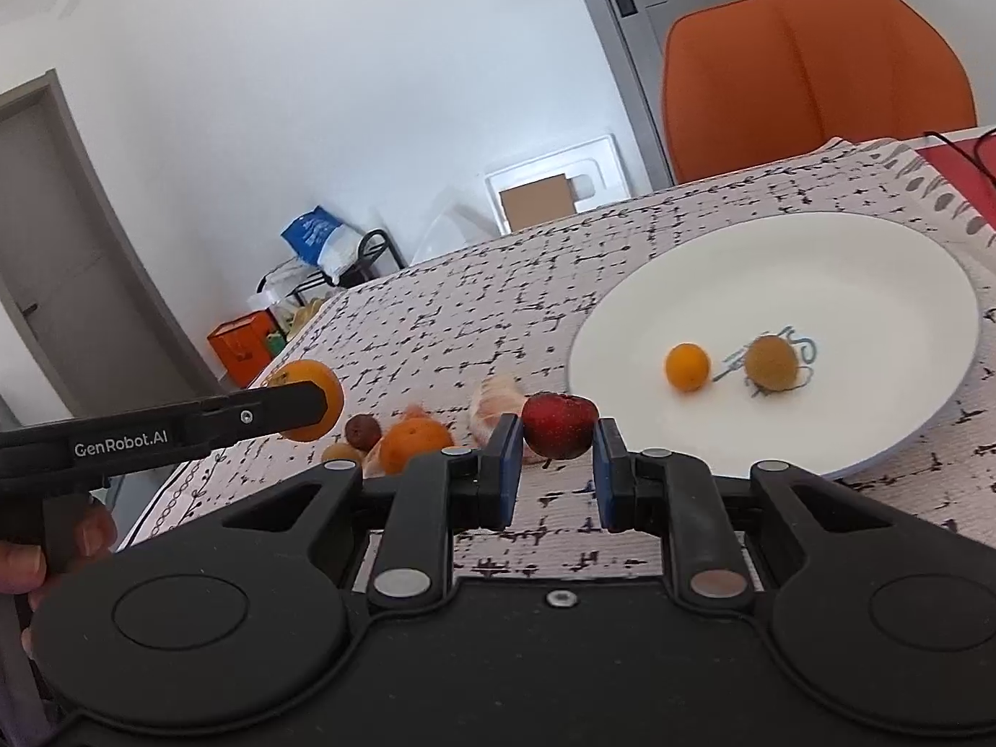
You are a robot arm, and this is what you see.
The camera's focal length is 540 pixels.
Would a 1.2 cm slot accommodate the tiny orange fruit at 688,366 widthwise? Return JSON.
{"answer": false}

I want to know how far the round brown-green fruit at 771,362 is from the camera. Give it in centimeters. Roughly is fine. Return JSON.
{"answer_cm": 24}

Tell me the distance between the camera and the red fruit at 558,426. Give it in centimeters. Roughly is fine. Return JSON.
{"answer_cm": 13}

How far away does the white plate at 872,256 sit from the point where this was shot, in centimeters? Roughly is fine. Return JSON.
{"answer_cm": 27}

